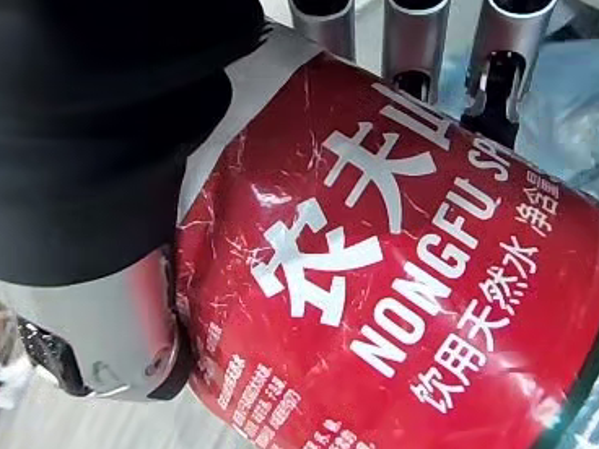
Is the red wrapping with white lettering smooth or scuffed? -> It is scuffed, with visible creases and scratches.
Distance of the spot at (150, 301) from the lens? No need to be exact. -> Approx. 8cm.
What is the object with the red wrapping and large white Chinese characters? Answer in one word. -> Bottle
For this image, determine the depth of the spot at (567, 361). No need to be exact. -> Approx. 7cm.
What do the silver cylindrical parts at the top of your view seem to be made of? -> They seem to be made of metal.
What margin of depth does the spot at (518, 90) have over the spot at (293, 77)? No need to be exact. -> Approx. 4cm.
